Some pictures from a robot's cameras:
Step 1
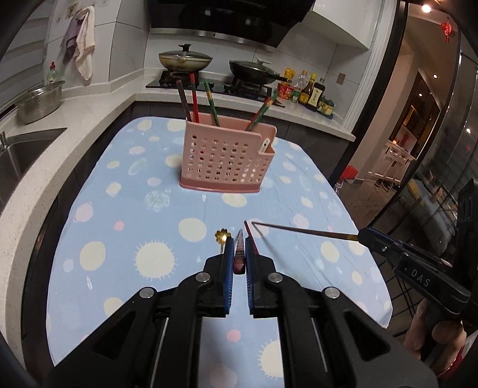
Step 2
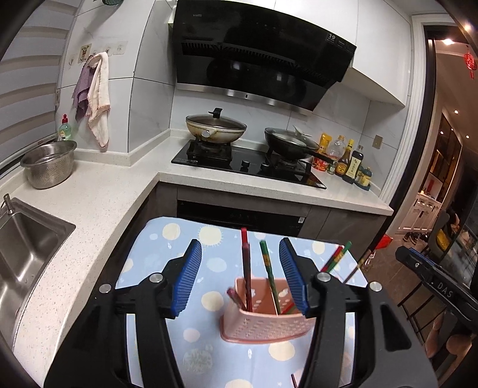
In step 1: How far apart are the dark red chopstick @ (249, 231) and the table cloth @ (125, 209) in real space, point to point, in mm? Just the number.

234

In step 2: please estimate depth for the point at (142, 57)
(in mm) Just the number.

486

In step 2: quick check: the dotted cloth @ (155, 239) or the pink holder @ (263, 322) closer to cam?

pink holder

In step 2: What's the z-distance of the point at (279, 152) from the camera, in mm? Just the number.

954

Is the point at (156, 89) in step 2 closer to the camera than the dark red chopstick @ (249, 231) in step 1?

no

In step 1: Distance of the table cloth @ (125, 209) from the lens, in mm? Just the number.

290

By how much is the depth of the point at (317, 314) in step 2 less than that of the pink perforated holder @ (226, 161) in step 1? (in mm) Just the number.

288

